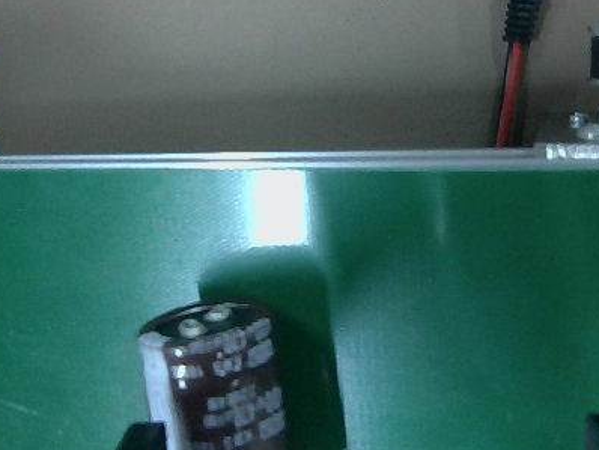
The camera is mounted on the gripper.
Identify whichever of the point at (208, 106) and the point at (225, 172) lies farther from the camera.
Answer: The point at (208, 106)
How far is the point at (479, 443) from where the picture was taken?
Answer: 161mm
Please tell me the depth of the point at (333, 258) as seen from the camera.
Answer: 163mm
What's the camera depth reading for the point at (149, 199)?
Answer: 175mm
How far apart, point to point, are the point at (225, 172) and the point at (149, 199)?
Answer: 23mm
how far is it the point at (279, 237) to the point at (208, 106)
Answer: 88mm
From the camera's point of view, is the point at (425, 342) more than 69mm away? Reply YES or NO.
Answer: YES
